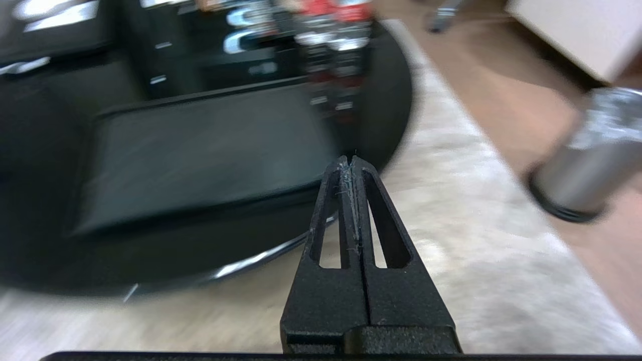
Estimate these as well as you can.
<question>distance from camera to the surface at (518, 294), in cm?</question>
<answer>76.8 cm</answer>
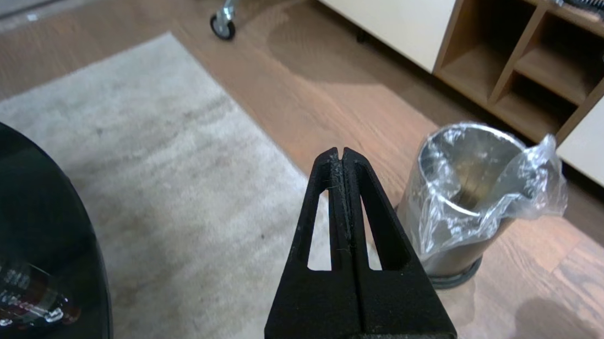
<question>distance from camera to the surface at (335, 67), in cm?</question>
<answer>125.4 cm</answer>
